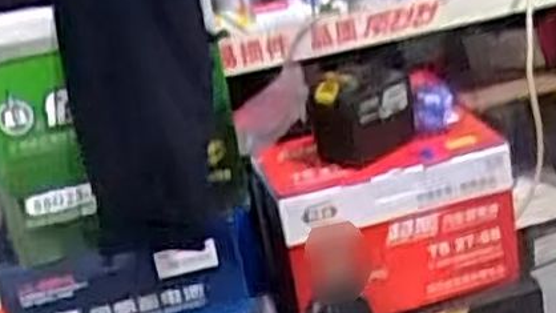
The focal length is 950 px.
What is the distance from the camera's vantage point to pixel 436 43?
1.25m

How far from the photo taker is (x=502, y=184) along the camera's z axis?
105.3cm

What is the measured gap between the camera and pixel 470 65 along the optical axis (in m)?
1.28

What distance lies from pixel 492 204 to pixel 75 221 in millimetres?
455

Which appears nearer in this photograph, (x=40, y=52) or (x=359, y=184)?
(x=40, y=52)

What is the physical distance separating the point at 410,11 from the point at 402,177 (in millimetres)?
263

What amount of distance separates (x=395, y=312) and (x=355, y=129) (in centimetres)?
22.7

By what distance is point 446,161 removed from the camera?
103.7cm

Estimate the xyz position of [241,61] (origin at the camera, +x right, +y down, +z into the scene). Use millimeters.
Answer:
(-44, -118, 1208)

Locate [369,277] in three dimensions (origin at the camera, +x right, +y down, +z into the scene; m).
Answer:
(0.103, 0.138, 1.070)

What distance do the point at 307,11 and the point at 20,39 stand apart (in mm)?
446

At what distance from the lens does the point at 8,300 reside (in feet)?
3.12

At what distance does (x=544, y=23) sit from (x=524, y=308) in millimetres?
406

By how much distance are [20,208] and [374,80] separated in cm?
38.0

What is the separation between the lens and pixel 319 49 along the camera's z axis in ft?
3.98

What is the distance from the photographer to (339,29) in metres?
1.18

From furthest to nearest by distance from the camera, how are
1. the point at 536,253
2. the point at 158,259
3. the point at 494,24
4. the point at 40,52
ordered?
the point at 536,253
the point at 494,24
the point at 158,259
the point at 40,52

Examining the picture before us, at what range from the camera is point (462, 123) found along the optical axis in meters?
1.10

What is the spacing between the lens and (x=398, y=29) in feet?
3.99

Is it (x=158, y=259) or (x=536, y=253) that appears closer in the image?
(x=158, y=259)

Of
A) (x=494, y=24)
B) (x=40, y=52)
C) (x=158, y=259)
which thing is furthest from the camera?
(x=494, y=24)

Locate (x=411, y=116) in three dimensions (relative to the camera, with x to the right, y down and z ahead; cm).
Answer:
(15.1, -4.5, 106.5)

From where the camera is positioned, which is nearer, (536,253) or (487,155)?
(487,155)
